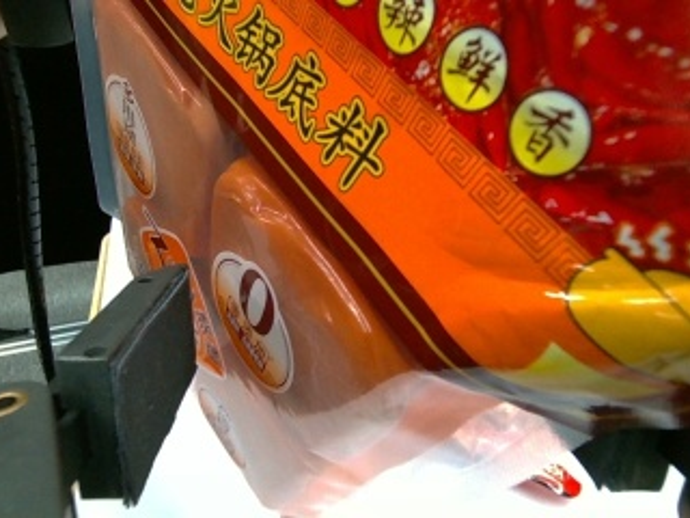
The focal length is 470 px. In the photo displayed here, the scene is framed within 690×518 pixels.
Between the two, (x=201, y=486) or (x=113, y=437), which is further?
(x=201, y=486)

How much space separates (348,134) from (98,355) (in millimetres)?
50

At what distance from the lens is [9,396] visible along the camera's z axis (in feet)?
0.21

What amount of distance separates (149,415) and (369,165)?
5.6 centimetres

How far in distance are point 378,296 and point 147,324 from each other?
4.1cm

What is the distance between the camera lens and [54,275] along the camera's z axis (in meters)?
1.45

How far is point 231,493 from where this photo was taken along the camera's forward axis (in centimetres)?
24.1

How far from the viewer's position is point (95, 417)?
0.07 metres

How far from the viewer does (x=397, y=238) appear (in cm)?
6.5

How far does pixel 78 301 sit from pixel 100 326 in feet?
4.87

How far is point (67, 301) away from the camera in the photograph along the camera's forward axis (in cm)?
134.8

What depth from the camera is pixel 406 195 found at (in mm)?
64

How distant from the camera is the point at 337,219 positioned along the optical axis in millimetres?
71

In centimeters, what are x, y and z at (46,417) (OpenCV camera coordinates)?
(-4.0, 2.1, 6.0)

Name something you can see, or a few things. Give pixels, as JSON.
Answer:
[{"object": "pouch", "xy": [417, 324]}]

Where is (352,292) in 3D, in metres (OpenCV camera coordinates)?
(0.001, 0.005, 0.071)

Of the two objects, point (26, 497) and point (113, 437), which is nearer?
point (26, 497)
